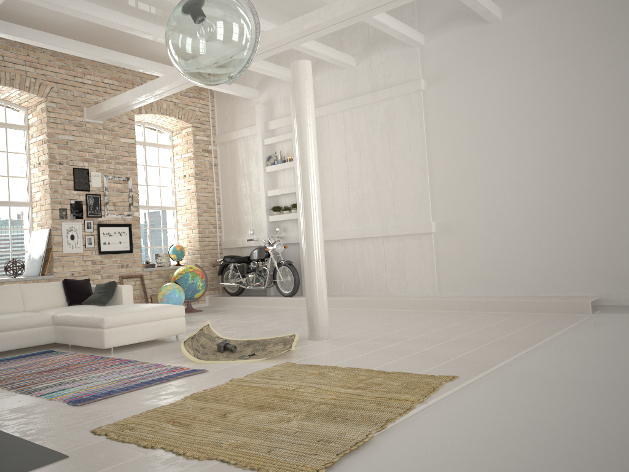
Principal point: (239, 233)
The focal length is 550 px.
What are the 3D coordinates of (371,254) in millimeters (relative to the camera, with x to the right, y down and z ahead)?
(2235, 354, 9250)

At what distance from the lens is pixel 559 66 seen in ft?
24.0

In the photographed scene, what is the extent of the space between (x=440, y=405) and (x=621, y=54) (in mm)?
5945

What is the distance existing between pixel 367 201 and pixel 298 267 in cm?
189

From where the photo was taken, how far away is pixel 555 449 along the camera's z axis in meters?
2.56

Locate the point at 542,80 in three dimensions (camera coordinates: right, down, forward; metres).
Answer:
(4.12, -2.07, 7.45)

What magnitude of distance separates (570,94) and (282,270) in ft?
18.0

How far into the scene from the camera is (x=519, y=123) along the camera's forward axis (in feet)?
25.1

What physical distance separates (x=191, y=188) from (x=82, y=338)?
5.67 metres

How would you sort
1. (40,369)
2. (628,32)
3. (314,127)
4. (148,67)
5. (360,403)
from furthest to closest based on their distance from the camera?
(148,67) → (628,32) → (314,127) → (40,369) → (360,403)

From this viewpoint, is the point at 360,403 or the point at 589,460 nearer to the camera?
the point at 589,460

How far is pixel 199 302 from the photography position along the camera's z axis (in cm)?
1105

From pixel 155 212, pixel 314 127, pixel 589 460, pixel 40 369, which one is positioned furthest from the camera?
pixel 155 212

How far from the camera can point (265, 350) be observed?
5.50 metres

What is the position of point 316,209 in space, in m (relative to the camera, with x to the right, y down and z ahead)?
(0.86, -0.26, 6.03)

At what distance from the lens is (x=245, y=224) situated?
11240 mm

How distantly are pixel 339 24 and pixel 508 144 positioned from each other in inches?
131

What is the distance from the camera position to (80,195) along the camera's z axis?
929 cm

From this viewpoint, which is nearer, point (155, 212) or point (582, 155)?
point (582, 155)

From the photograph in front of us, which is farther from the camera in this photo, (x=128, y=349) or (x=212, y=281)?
(x=212, y=281)

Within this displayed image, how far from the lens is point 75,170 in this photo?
924cm

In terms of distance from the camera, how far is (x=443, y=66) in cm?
838

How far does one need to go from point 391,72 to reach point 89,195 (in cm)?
544
